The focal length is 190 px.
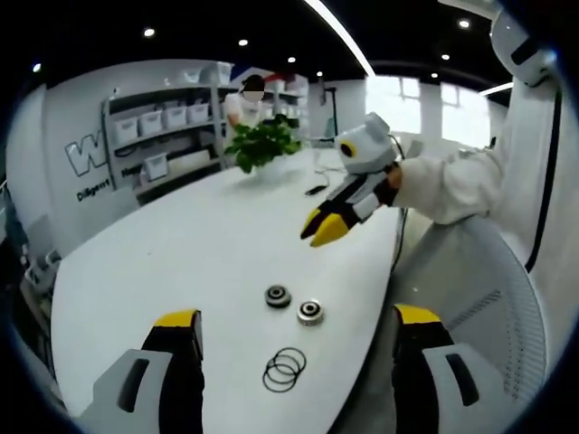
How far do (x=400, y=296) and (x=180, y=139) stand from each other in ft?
10.044

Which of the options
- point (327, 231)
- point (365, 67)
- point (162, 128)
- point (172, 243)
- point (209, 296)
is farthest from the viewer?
point (365, 67)

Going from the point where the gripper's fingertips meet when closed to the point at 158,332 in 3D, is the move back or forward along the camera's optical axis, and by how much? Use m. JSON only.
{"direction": "back", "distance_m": 0.049}

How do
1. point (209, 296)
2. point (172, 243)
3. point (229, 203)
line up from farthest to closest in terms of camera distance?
point (229, 203) > point (172, 243) > point (209, 296)

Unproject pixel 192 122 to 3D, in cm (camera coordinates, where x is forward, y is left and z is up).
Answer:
(186.8, 123.5, 120.9)

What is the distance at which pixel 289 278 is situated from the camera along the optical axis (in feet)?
1.179

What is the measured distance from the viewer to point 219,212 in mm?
660

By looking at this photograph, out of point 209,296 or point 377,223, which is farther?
point 377,223

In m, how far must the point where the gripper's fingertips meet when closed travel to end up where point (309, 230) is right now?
0.168

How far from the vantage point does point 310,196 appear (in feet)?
2.359

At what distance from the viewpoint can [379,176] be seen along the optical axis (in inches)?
9.15

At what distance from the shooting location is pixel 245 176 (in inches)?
42.66

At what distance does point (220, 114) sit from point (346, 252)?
2.661m

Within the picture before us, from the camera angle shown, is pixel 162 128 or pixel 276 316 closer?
pixel 276 316

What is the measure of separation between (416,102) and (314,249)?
18.359ft

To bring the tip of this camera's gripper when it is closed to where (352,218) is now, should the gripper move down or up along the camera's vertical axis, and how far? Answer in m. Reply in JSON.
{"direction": "up", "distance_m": 0.064}

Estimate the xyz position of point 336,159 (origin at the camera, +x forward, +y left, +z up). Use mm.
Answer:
(1348, -307, 464)

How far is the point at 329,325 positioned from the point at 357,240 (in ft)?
0.787

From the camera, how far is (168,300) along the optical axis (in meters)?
0.304

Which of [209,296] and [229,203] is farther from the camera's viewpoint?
[229,203]

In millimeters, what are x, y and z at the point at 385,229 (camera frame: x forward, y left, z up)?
(479, -247, -18)

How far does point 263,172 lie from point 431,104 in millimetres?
5406

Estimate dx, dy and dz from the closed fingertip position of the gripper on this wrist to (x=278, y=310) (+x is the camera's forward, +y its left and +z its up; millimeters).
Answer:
(176, 30, -86)

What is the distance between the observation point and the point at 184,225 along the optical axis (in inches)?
23.31

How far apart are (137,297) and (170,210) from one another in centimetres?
54.0

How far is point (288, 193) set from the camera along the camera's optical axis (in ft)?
2.492

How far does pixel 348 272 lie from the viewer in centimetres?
35.7
